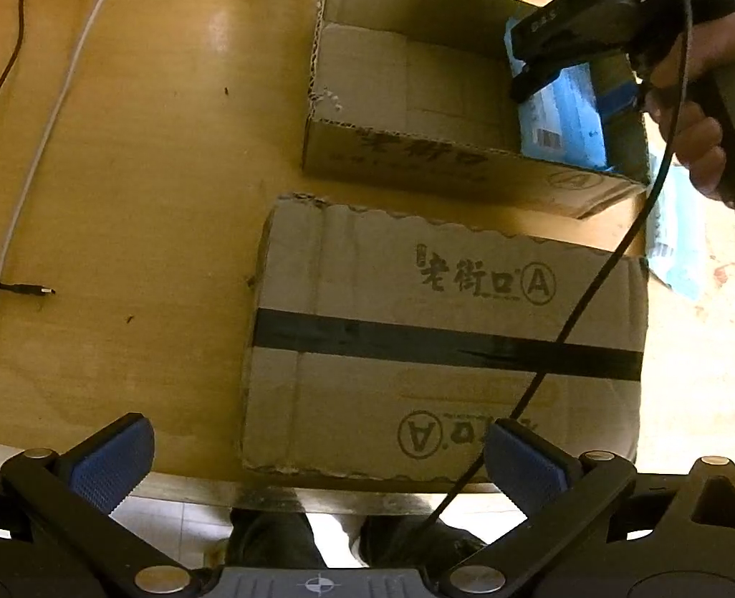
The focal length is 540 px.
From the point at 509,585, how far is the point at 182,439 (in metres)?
0.265

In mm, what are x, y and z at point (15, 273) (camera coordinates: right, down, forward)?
(-217, -16, 279)

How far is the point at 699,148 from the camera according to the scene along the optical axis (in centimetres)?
21.0

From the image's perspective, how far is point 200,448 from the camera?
291 mm

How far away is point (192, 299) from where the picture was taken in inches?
11.94

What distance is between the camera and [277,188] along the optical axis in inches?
12.84

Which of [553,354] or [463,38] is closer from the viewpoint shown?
[553,354]

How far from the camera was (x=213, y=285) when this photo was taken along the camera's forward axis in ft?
1.009

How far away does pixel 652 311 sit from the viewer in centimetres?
38.2

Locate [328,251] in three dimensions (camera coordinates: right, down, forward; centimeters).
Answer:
(-1.8, -2.2, 24.2)

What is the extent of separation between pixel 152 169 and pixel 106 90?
0.236 feet

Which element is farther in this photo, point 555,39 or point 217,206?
point 217,206

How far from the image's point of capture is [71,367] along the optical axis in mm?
280

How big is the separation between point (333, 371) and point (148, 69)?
24.6 centimetres

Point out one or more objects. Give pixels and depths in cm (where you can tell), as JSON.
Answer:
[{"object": "closed taped cardboard box", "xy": [436, 345], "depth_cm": 24.7}, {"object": "white cable", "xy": [46, 133]}, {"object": "pack", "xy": [567, 117], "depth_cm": 31.6}]

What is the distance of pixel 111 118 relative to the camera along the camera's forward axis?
0.308 metres

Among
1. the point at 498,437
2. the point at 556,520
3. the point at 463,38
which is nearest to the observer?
the point at 556,520

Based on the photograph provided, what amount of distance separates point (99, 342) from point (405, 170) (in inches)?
8.29
